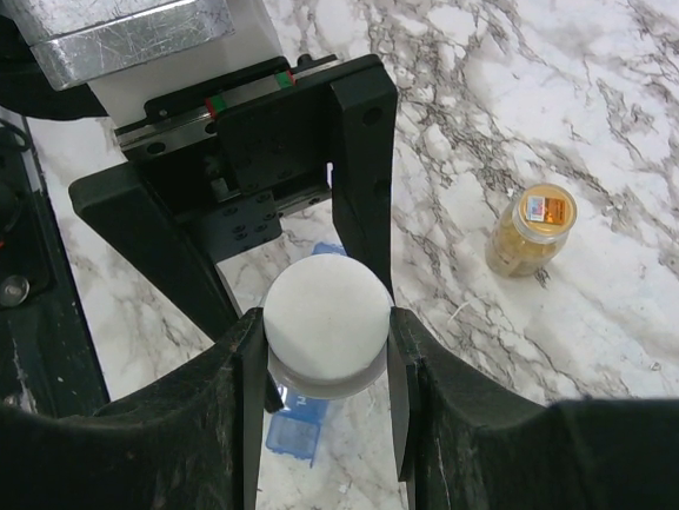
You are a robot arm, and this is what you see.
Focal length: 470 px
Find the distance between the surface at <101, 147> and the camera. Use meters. It's roughly 0.483m from the lens.
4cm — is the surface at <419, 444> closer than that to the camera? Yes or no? No
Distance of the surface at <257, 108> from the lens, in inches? 6.0in from the camera.
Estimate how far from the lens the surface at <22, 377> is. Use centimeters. About 41.1cm from the camera.
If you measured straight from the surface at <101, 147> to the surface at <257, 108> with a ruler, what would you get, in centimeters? They're about 40.2cm apart.
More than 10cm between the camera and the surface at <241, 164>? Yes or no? Yes
